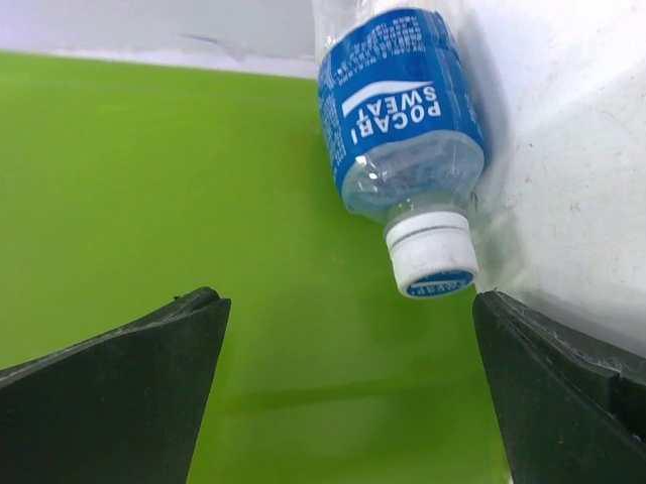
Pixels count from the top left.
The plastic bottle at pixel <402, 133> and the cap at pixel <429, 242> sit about 4.2 centimetres from each other.
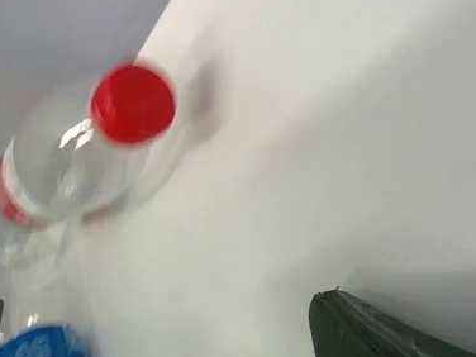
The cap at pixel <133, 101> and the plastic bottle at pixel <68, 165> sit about 7.5 centimetres from each other.
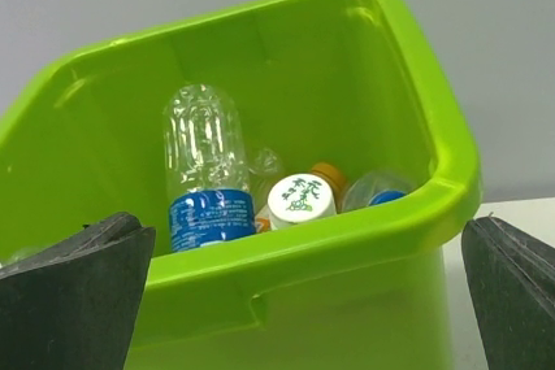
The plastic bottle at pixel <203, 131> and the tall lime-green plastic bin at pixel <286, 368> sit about 21.3 centimetres from each other.
